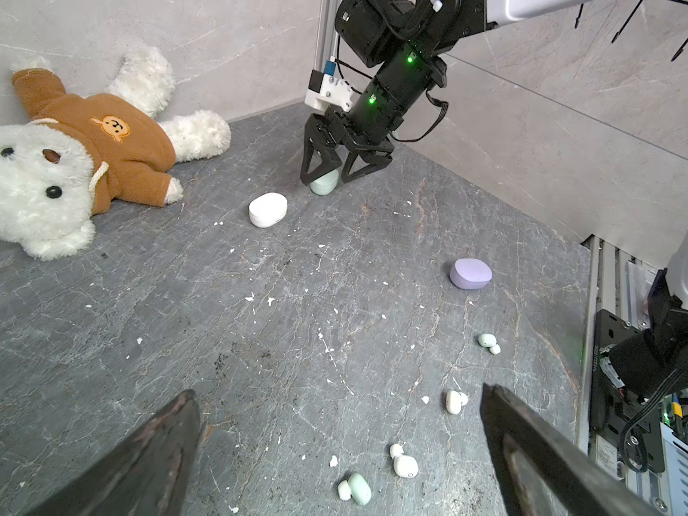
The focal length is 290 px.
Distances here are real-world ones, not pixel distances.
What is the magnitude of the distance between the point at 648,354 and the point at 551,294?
0.135 meters

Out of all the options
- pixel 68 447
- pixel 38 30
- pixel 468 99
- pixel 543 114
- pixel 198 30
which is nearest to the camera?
pixel 68 447

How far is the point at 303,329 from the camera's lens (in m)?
0.338

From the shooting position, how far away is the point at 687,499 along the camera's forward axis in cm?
30.9

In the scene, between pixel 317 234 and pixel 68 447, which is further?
pixel 317 234

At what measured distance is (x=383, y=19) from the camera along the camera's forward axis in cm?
30.3

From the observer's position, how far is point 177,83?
0.496m

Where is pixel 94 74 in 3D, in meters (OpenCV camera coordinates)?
(-0.357, -0.245, 0.401)

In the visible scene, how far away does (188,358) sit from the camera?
0.967ft

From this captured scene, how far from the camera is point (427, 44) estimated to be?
0.942 ft

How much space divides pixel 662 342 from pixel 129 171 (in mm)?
654

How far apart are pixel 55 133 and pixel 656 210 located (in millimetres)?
911

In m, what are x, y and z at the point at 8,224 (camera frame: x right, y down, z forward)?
(-0.337, -0.031, 0.288)

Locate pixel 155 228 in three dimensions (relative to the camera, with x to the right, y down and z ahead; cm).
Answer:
(-25.1, -3.7, 38.3)

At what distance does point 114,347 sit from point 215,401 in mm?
114

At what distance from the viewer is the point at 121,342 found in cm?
29.1

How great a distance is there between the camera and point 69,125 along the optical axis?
333 mm

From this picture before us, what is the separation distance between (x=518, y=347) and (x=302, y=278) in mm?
297

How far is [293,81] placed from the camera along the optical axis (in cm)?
71.0

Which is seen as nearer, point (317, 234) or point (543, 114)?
point (317, 234)

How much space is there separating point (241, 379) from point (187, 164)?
355 millimetres

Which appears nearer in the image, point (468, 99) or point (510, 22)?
point (510, 22)

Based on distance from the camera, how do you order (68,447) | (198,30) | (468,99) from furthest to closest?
(468,99), (198,30), (68,447)
